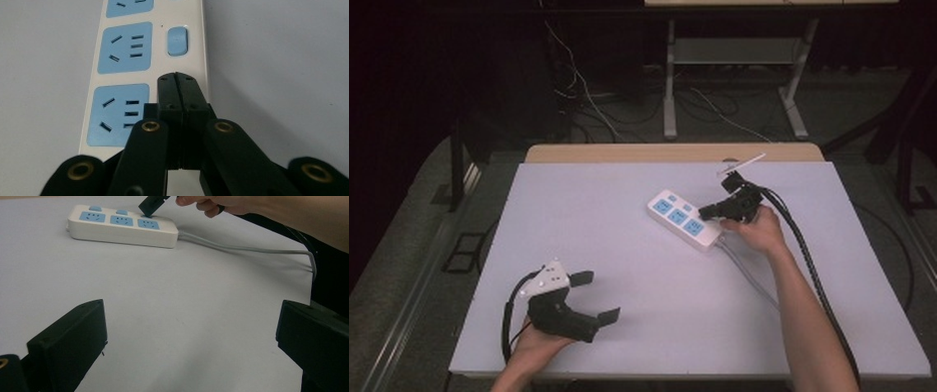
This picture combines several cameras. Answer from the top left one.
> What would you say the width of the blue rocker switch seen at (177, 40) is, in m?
0.012m or so.
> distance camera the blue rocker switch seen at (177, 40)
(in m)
About 0.126m from the camera.
